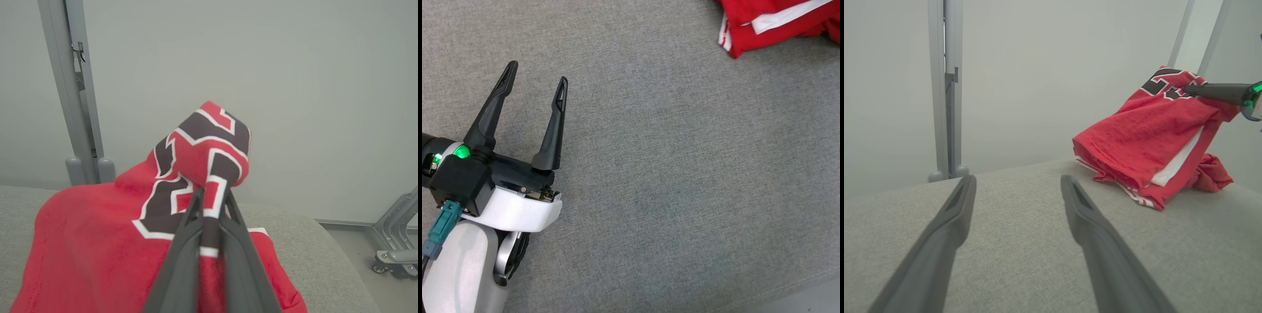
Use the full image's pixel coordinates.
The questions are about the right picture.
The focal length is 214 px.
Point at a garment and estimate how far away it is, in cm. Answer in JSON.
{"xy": [1143, 134], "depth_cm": 31.2}
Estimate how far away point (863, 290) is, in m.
0.142
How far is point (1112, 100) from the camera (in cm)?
86.8
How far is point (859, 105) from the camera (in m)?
0.412
